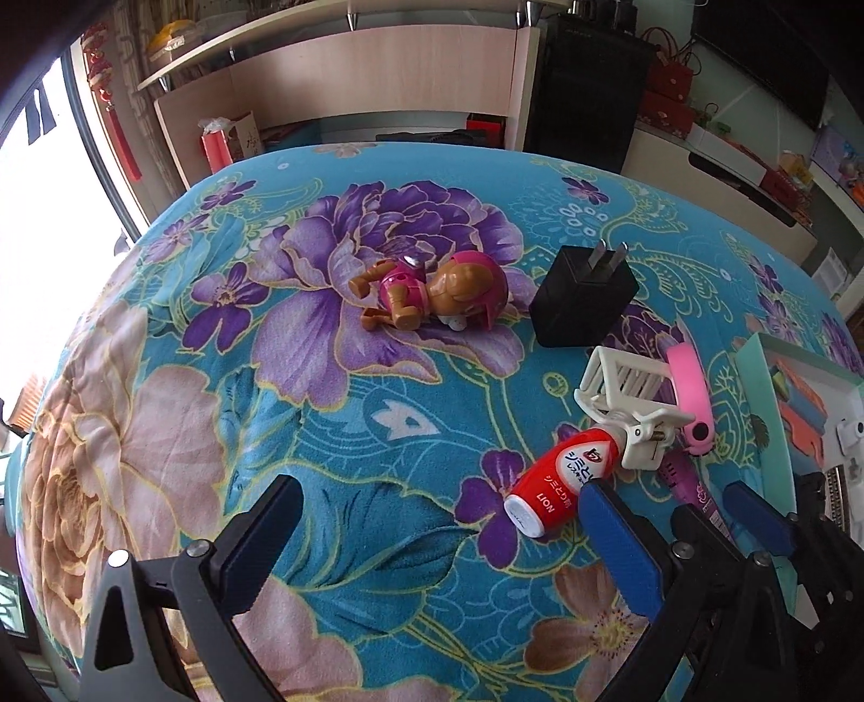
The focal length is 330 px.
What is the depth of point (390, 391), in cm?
15.6
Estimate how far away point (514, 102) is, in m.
0.742
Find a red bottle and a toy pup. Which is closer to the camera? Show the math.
Red bottle: at (541, 503), depth ≈ 11.1 cm
Toy pup: at (469, 286), depth ≈ 14.5 cm
Comparison: 11.1 < 14.5
Closer: red bottle
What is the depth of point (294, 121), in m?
1.029
